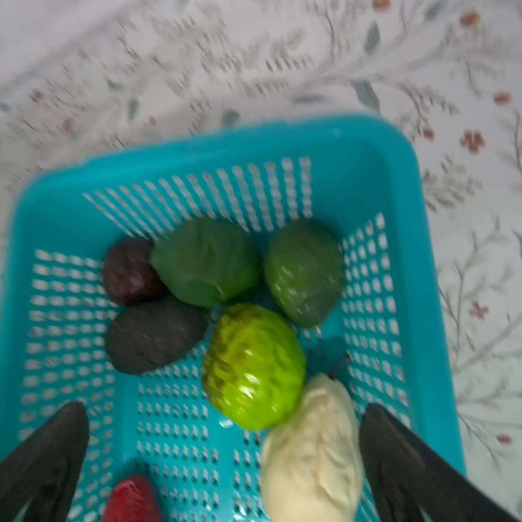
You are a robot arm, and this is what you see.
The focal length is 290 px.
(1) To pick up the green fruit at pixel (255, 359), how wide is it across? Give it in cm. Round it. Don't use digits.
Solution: Six centimetres
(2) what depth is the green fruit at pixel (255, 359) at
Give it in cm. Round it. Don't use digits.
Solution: Eighteen centimetres
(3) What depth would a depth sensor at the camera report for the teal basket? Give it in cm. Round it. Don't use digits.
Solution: Eighteen centimetres
